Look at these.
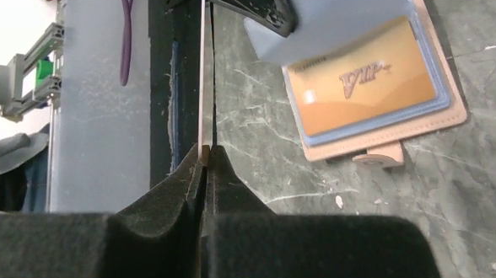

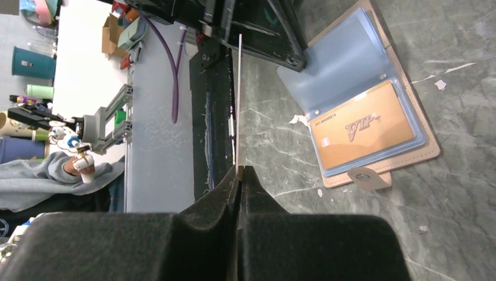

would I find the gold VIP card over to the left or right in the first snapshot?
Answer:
right
